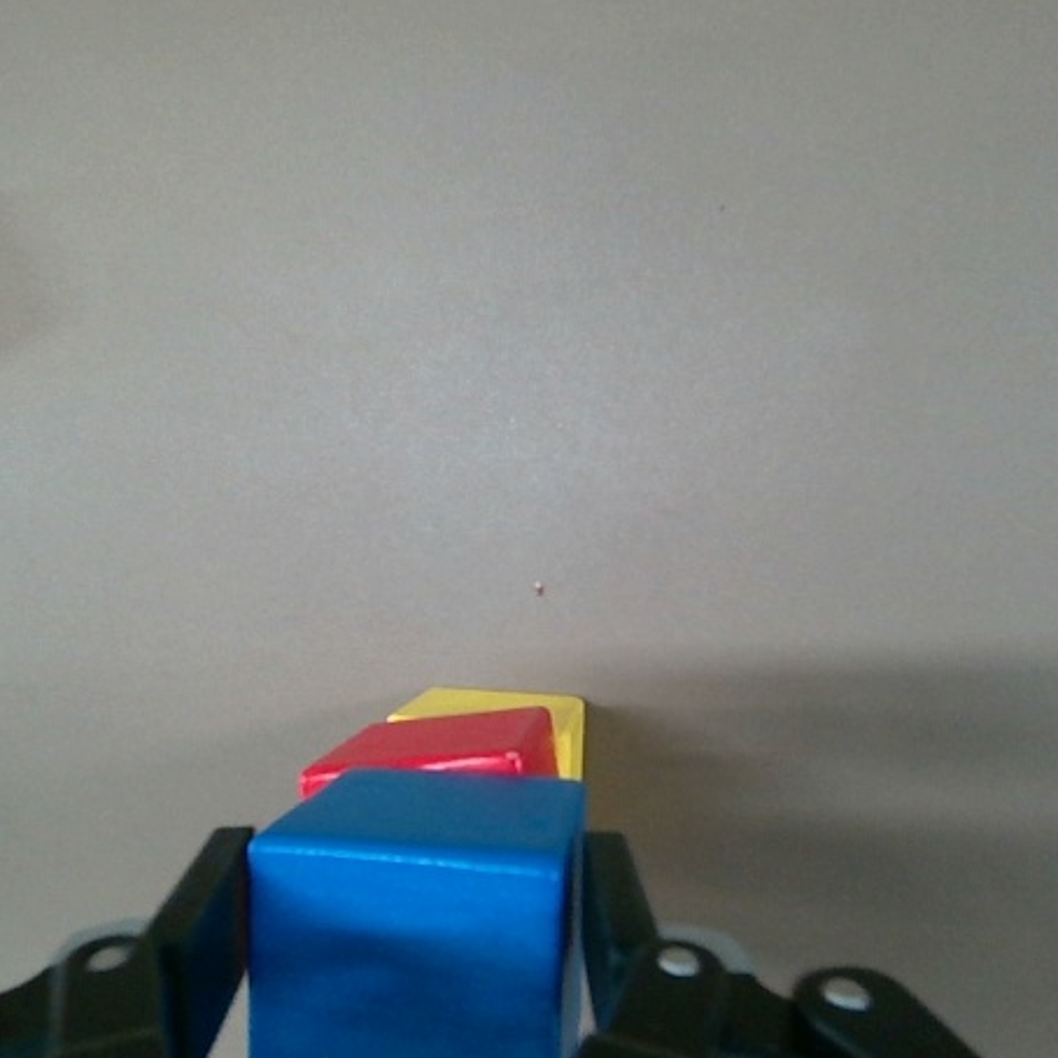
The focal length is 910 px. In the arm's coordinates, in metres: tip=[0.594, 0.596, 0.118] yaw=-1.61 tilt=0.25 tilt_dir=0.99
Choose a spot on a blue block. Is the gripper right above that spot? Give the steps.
Blue block: pixel (415, 972)
Spot straight below the gripper: (426, 879)
Error right in the picture ≈ 0.007 m
Error up in the picture ≈ -0.003 m
Picture right, in the arm's axes = (cos(yaw), sin(yaw)) = (cos(-1.61), sin(-1.61)) = (-0.039, -0.999)
Picture up, in the arm's axes = (-sin(yaw), cos(yaw)) = (0.999, -0.039)
Move = error right × picture right + error up × picture up = 0.007 × (-0.039, -0.999) + (-0.003) × (0.999, -0.039) = (-0.003, -0.007) m
New position = tip + move = (0.594, 0.596) + (-0.003, -0.007) = (0.591, 0.589) m
Length of the move = √((-0.003)² + (-0.007)²) = 0.008 m
Lined up (within 0.02 m)? 0.008 < 0.02, so yes
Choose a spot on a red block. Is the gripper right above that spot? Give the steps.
Red block: pixel (497, 739)
Spot straight below the gripper: (426, 879)
Error right in the picture ≈ 0.008 m
Error up in the picture ≈ 0.021 m
Picture right, in the arm's axes = (cos(yaw), sin(yaw)) = (cos(-1.61), sin(-1.61)) = (-0.039, -0.999)
Picture up, in the arm's axes = (-sin(yaw), cos(yaw)) = (0.999, -0.039)
Move = error right × picture right + error up × picture up = 0.008 × (-0.039, -0.999) + 0.021 × (0.999, -0.039) = (0.021, -0.009) m
New position = tip + move = (0.594, 0.596) + (0.021, -0.009) = (0.615, 0.587) m
Length of the move = √(0.021² + (-0.009)²) = 0.023 m
Lined up (within 0.02 m)? 0.023 ≥ 0.02, so no
